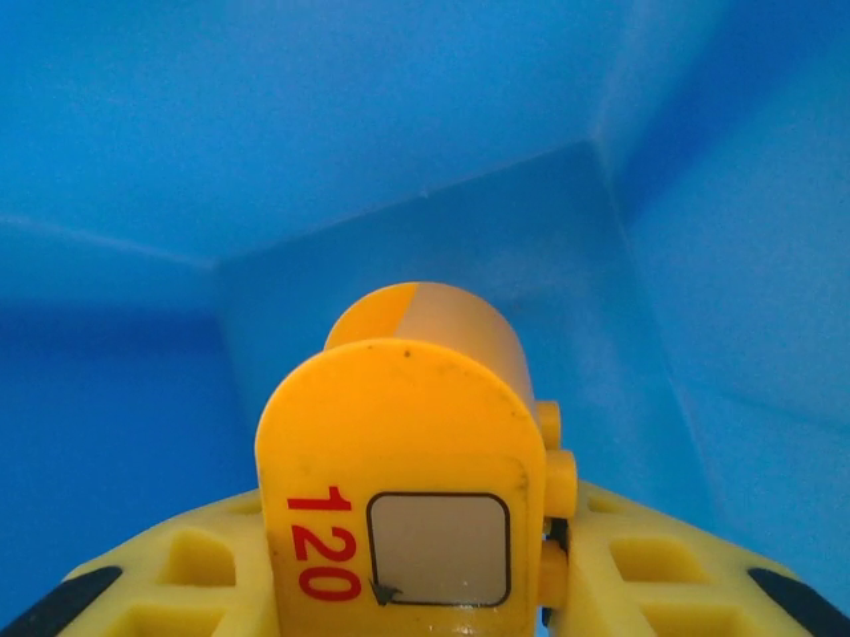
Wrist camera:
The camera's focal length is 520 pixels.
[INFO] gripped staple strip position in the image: not in this picture
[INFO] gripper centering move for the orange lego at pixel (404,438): left 0.1 in / up 1.3 in
